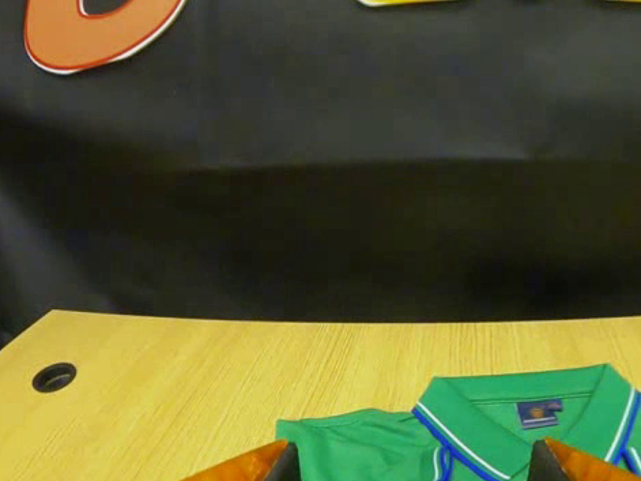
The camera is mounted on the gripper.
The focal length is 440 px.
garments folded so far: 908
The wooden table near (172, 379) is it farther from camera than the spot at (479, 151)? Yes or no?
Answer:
yes
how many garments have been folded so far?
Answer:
908 garments have been folded so far.
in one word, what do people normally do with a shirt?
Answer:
wear
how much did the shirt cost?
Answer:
i can't tell the shirt's price from a photo.
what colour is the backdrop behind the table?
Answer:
black
